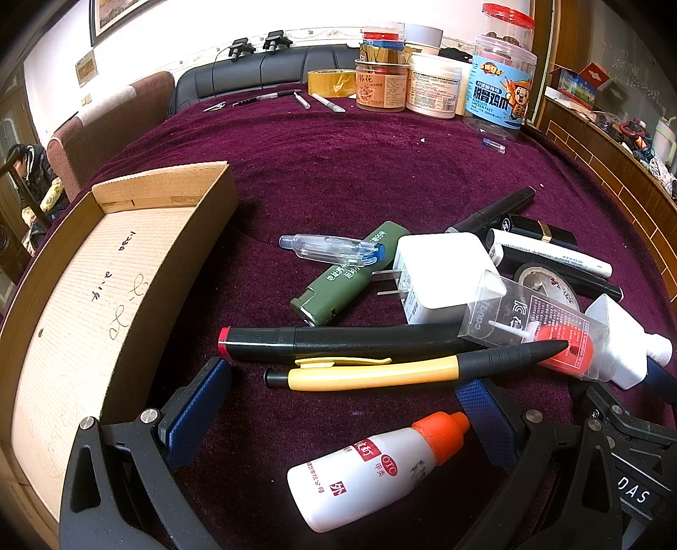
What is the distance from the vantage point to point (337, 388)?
3.83 inches

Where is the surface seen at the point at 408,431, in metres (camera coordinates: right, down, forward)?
(0.026, 0.054, 0.083)

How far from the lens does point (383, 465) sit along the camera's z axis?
68mm

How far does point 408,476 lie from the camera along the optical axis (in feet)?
0.220

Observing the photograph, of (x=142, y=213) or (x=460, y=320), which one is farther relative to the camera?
(x=142, y=213)

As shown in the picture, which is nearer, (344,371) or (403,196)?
(344,371)

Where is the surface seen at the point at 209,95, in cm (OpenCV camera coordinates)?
(-71.4, -104.8, 101.1)

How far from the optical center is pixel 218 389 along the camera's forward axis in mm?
94

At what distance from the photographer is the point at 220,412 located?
98 mm

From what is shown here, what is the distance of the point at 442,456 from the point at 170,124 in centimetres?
62.1

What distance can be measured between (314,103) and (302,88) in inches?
5.66

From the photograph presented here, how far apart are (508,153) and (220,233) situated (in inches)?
14.07

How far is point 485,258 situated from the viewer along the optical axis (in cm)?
12.0

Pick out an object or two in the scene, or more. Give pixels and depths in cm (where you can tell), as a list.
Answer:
- clear tube (334, 249)
- white plug adapter (439, 274): 11.4 cm
- green lighter (351, 274): 12.8 cm
- orange cap (438, 438): 7.9 cm
- open cardboard box (109, 296)
- yellow pen (380, 374): 9.4 cm

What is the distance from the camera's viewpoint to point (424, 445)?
76 millimetres

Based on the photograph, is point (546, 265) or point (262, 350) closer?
point (262, 350)

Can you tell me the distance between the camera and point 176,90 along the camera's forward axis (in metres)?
0.962

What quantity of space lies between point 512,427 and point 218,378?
11.1 centimetres
